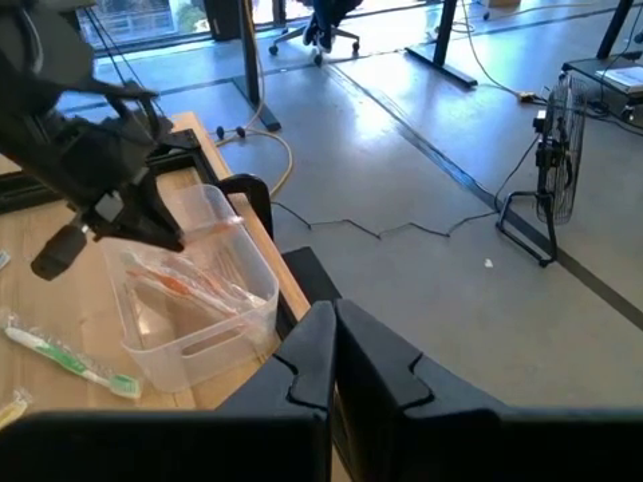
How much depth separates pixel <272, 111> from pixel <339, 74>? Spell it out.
forty-five centimetres
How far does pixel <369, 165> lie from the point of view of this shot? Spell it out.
two hundred twenty-six centimetres
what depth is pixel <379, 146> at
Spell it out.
two hundred forty-one centimetres
